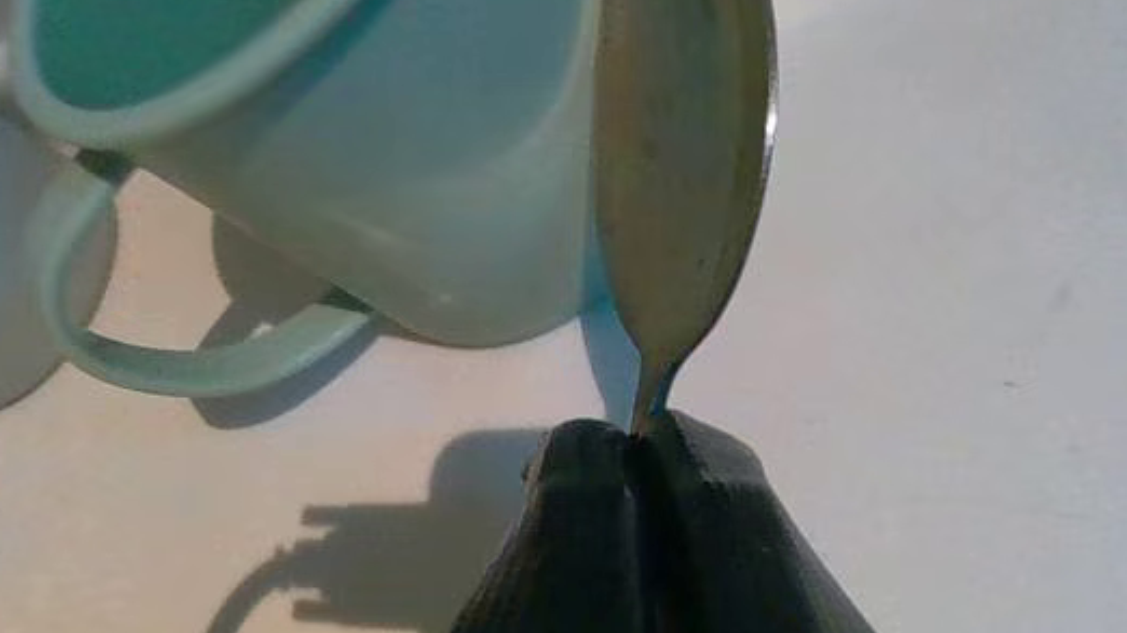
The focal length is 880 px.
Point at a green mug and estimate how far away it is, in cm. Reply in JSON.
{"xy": [342, 50], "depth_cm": 9.9}
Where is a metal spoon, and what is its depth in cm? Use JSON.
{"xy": [687, 50], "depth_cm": 10.5}
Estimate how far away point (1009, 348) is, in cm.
12.8
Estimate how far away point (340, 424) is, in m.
0.183
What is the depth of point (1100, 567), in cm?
11.6
